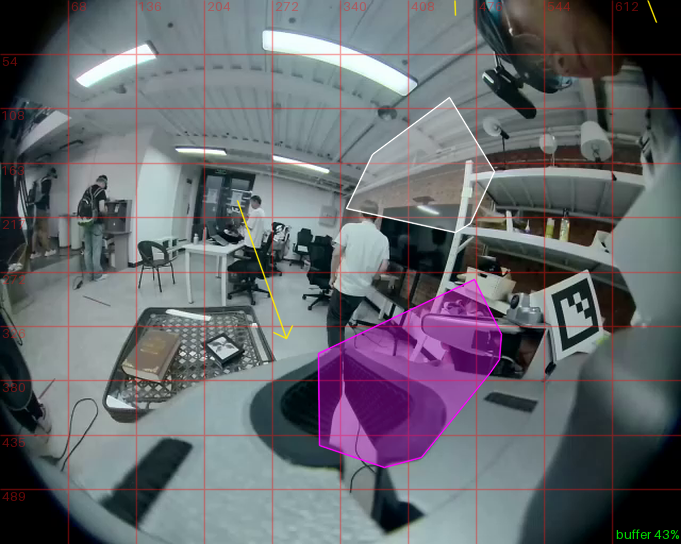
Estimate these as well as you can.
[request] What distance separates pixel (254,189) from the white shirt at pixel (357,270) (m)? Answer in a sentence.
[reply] The segment joining pixel (254,189) and the white shirt at pixel (357,270) has a length of 4.89 metres.
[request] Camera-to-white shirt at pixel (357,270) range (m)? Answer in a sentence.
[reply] The photo places the white shirt at pixel (357,270) at a depth of 1.30 metres.
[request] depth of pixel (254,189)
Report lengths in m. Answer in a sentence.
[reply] Measured from the camera, pixel (254,189) is 4.35 metres away.
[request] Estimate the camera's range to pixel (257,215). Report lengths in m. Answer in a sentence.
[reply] Pixel (257,215) has a depth from the camera of 2.38 metres.
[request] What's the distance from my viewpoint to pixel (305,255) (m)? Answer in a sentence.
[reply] The camera sees pixel (305,255) at a depth of 4.99 metres.
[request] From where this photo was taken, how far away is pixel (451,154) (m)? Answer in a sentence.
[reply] The z-distance from the camera to pixel (451,154) is 1.49 metres.
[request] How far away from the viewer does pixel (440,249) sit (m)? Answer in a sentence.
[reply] The camera is separated from pixel (440,249) by 1.34 metres.
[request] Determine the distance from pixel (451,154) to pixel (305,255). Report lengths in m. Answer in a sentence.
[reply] As the crow flies, pixel (451,154) to pixel (305,255) is 4.40 metres.
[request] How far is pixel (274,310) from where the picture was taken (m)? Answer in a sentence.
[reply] In this image, the depth of pixel (274,310) is roughly 2.12 metres.
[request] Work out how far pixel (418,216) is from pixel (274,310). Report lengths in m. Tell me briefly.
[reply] Straight-line distance, pixel (418,216) to pixel (274,310): 2.17 metres.
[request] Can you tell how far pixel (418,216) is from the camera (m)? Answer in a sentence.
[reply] Pixel (418,216) sits 1.61 metres from the camera.
